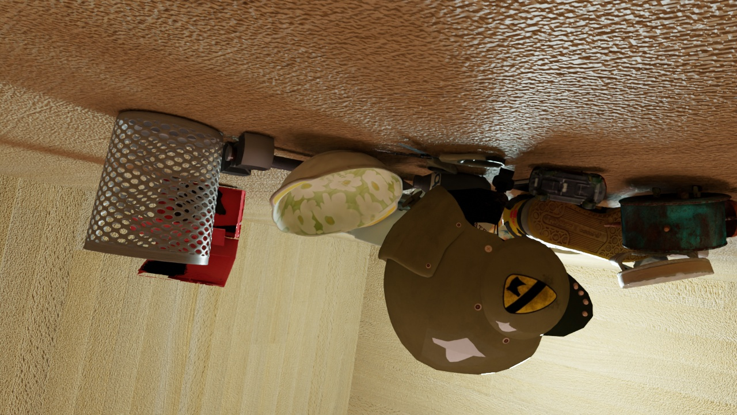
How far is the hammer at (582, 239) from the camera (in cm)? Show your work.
Edge pixels: (502, 224), (644, 256)
Actual span parallel to the image plane: about 25.2 cm
Span in the image = sqrt((644 - 502)^2 + (256 - 224)^2) = 146 px
Focal length: about 530 px
Depth = focal length * actual span / span in the image = 530 * 25.2 / 146 = 91.5 cm
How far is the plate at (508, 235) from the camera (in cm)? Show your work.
Edge pixels: (498, 226), (575, 254)
Actual span parallel to the image plane: about 15.8 cm
Span in the image = sqrt((575 - 498)^2 + (254 - 226)^2) = 82 px
Depth = focal length * actual span / span in the image = 530 * 15.8 / 82 = 102.1 cm
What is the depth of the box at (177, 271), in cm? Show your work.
Edge pixels: (220, 186), (204, 284)
Actual span parallel to the image plane: about 25.2 cm
Span in the image = sqrt((220 - 204)^2 + (284 - 186)^2) = 99 px
Depth = focal length * actual span / span in the image = 530 * 25.2 / 99 = 134.9 cm
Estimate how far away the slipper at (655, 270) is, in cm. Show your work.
Edge pixels: (617, 274), (709, 260)
Actual span parallel to the image plane: about 12.5 cm
Span in the image = sqrt((709 - 617)^2 + (274 - 260)^2) = 93 px
Depth = focal length * actual span / span in the image = 530 * 12.5 / 93 = 71.2 cm
